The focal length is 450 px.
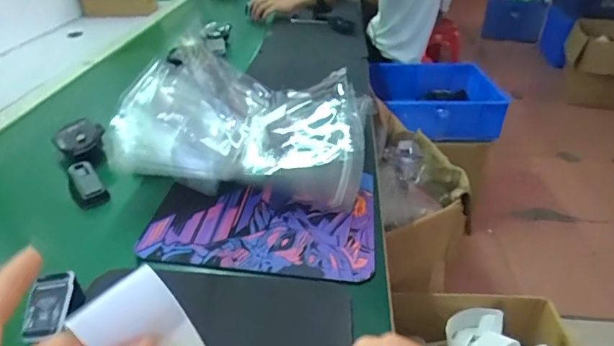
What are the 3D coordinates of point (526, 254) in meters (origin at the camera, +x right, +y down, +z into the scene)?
(0.798, 0.295, 1.619)

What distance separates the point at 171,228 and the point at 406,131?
0.92 meters

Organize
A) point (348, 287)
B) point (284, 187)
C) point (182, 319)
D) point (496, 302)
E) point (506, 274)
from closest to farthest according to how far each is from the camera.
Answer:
point (182, 319) → point (348, 287) → point (284, 187) → point (496, 302) → point (506, 274)

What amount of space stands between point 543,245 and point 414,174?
2.680 feet

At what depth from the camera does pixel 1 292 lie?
19.6 centimetres

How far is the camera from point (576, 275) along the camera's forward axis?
65.19 inches

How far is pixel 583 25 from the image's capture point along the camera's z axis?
2451 mm

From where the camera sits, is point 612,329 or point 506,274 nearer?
point 612,329

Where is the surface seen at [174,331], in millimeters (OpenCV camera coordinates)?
(-69, 82, 231)

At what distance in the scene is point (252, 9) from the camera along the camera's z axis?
1528 millimetres

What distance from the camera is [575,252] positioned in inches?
64.83

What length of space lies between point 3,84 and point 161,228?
799mm

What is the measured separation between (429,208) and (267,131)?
576mm

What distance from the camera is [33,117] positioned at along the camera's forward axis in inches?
33.09

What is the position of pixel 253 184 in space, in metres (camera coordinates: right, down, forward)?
(-0.075, 0.016, 0.620)

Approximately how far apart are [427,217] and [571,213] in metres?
1.00

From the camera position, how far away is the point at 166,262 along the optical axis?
0.54m

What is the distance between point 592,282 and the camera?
5.455 feet

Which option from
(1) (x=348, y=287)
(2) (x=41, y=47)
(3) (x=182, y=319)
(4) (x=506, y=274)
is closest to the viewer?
(3) (x=182, y=319)

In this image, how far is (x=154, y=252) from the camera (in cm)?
54.0

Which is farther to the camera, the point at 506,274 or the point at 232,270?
the point at 506,274

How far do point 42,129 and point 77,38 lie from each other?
636 mm

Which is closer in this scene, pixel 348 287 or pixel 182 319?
pixel 182 319
